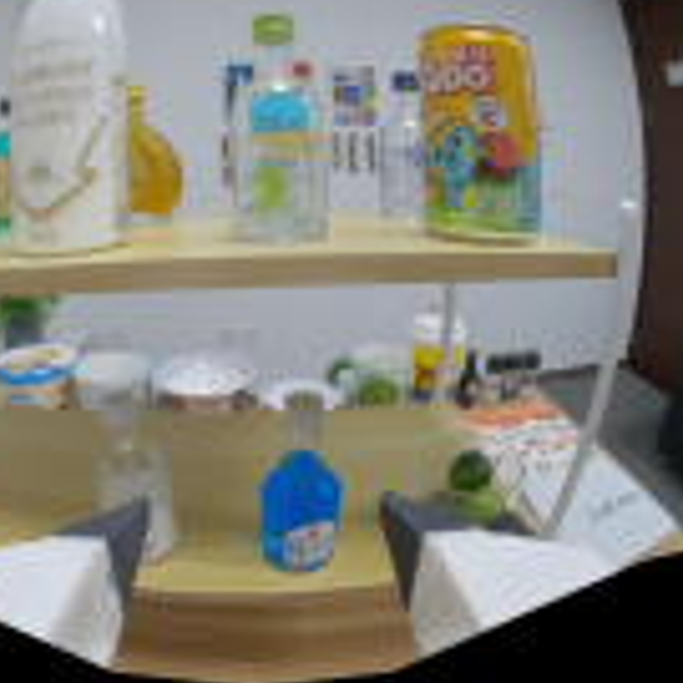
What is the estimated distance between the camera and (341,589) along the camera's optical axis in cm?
20.9

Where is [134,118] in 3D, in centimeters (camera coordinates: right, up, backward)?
(-12.6, 13.9, -22.9)

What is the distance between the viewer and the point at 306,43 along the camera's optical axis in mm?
1661

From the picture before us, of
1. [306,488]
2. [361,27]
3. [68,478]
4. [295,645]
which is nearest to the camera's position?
[306,488]

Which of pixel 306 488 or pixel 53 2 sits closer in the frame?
pixel 53 2

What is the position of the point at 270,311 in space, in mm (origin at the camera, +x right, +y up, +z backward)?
(-329, 140, -2056)

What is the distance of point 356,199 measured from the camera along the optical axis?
6.364 ft

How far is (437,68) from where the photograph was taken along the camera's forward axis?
6.10 inches

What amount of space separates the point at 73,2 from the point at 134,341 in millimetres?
2085

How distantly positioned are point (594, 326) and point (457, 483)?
2774 millimetres

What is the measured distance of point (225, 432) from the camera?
1.140ft

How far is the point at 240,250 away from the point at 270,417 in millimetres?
248

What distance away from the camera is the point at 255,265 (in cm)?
14.1

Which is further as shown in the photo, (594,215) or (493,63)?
(594,215)

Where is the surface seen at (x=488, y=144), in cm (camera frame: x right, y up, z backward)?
(6.1, 7.4, -15.5)

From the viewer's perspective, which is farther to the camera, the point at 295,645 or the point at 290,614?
the point at 290,614

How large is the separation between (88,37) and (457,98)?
0.15 meters

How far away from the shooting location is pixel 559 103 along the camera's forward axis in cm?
198.0

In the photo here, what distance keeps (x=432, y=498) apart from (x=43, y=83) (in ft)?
0.86

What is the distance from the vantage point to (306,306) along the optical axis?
207.7 centimetres

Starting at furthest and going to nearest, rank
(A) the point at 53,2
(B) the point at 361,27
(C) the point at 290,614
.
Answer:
(B) the point at 361,27 → (C) the point at 290,614 → (A) the point at 53,2

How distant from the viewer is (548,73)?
1.92 meters

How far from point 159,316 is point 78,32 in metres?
2.00
